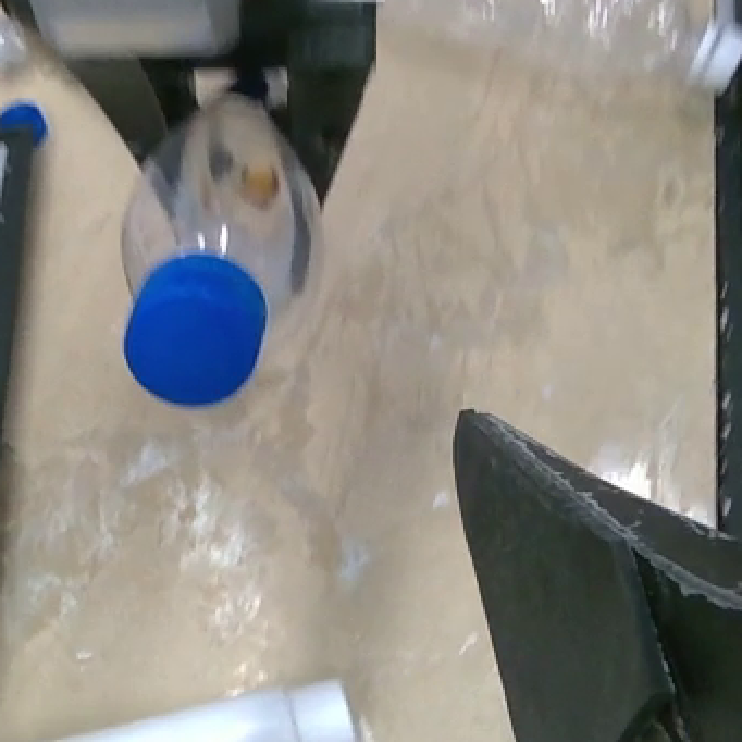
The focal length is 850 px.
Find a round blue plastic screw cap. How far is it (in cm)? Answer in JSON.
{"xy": [196, 327], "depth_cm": 17.9}
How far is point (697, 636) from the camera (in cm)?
7.0
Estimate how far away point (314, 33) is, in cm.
21.5
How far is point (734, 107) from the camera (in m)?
0.45
